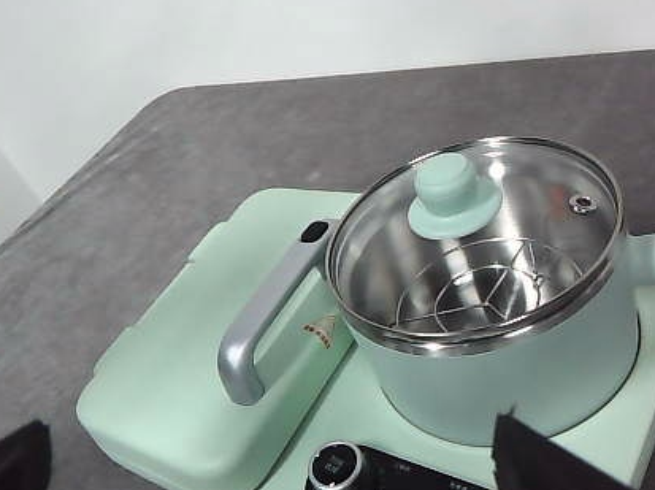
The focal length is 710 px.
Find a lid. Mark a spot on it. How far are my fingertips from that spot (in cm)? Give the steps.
Where the fingertips would meet: pixel (276, 441), depth ≈ 12.3 cm
Lid: pixel (474, 241), depth ≈ 36.5 cm
Ahead = object depth − fingertip depth = 36.5 − 12.3 = 24.2 cm
Right of the fingertips ≈ 10.3 cm
Down from the fingertips ≈ -4.4 cm
Distance = √(ahead² + right² + down²) = √(24.2² + 10.3² + (-4.4)²) = 26.7 cm
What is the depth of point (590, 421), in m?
0.376
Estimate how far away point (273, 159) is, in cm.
83.3
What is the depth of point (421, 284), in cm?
40.0
